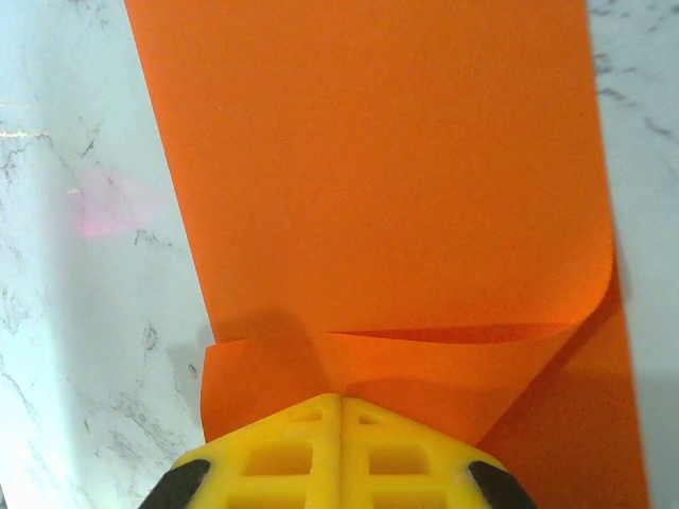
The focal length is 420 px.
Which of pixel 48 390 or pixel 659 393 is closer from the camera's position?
pixel 659 393

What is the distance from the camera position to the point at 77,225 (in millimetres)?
169

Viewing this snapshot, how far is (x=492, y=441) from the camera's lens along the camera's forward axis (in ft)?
0.234

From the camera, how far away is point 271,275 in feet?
0.325

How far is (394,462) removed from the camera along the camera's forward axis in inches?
2.84

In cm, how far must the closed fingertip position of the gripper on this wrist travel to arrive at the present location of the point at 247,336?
3.4

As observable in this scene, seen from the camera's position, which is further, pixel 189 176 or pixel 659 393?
pixel 189 176

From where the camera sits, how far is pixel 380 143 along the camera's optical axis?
73mm

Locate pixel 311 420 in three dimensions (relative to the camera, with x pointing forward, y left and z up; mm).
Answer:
(80, 5, -31)

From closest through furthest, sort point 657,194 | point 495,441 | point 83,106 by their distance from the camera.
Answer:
1. point 657,194
2. point 495,441
3. point 83,106

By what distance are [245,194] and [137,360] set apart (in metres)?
0.099

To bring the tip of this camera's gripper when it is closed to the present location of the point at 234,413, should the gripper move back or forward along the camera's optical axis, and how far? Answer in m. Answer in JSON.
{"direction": "forward", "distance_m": 0.025}

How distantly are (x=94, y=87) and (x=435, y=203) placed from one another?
0.125 meters

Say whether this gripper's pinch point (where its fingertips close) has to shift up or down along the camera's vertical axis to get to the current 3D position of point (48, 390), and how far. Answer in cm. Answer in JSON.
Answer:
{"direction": "down", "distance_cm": 4.7}

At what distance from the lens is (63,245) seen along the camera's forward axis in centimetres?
18.4

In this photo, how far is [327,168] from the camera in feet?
0.268

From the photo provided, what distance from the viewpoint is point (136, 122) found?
0.123 meters

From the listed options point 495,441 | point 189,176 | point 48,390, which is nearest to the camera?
point 495,441

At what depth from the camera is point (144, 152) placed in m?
0.124

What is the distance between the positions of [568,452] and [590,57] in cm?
5.7

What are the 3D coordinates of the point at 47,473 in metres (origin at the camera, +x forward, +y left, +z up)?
(0.311, 0.220, -0.162)

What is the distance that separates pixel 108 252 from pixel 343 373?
0.112m

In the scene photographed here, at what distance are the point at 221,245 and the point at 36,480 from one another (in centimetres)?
37.4

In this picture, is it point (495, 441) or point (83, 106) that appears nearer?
point (495, 441)

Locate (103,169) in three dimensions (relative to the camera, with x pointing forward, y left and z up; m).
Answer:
(0.143, 0.082, 0.031)

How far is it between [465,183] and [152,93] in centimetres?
9.2

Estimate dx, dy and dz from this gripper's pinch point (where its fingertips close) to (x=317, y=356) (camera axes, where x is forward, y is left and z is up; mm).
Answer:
(1, 5, 14)
